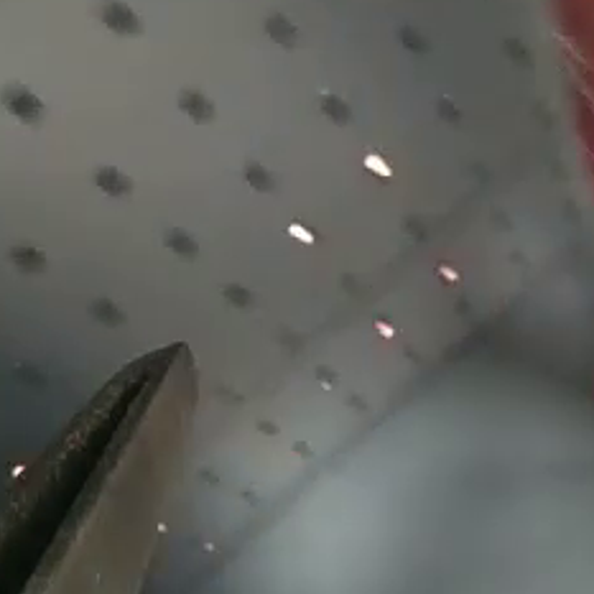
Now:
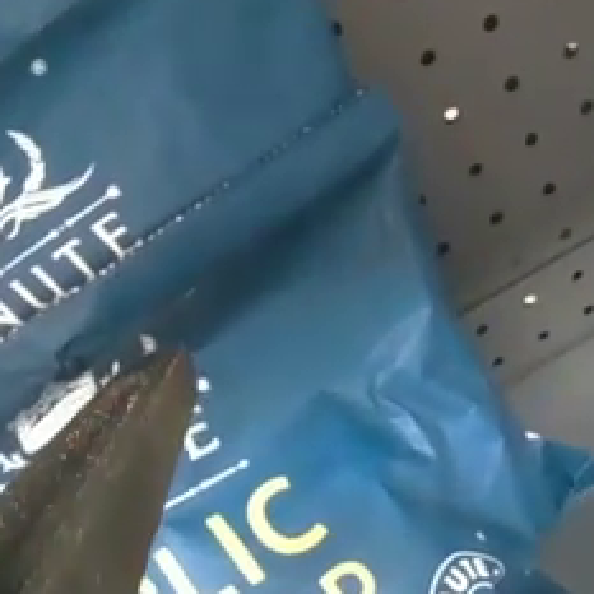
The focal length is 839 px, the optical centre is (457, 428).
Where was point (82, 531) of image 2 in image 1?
on the gripper
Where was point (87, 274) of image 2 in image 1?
out of view
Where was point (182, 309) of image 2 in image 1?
out of view
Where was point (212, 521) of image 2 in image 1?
out of view
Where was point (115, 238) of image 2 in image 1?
out of view
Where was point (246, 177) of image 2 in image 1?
out of view
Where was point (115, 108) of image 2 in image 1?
out of view
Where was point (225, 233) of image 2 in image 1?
out of view
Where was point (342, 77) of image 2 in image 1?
out of view
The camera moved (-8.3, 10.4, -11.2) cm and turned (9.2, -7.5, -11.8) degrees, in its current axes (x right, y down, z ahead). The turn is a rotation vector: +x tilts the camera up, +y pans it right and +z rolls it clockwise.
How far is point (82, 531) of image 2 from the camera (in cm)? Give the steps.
In image 1: it moves with the camera, so can't triangulate
Depth ≈ 8.4 cm
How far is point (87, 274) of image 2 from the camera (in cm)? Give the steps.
In image 1: out of view, so can't triangulate
Depth ≈ 19.4 cm
